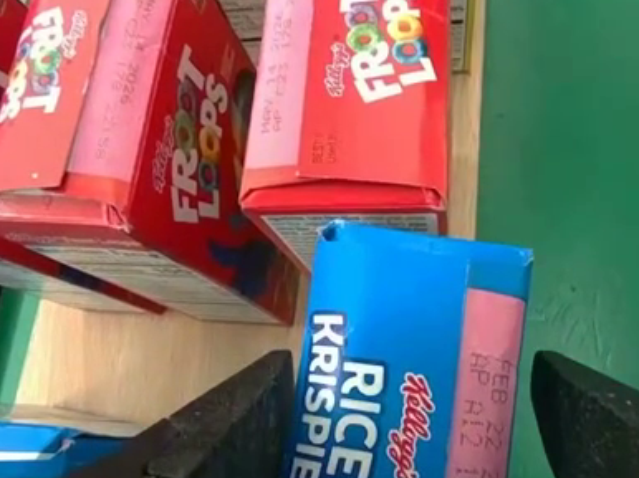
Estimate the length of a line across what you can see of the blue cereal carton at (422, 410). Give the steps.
Actual span ≈ 3.5 cm
Edge pixels: (297, 396), (511, 420)
Span in pixels = √((511 − 297)² + (420 − 396)²) = 215 px
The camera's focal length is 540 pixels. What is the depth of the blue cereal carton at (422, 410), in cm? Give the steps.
Depth = focal length × actual span ÷ span in pixels = 540 × 3.5 ÷ 215 = 8.8 cm
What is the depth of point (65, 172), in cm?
11.0
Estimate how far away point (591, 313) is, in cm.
25.2
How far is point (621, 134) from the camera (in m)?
0.272
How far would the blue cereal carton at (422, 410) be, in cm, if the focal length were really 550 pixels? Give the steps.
Depth = focal length × actual span ÷ span in pixels = 550 × 3.5 ÷ 215 = 9.0 cm
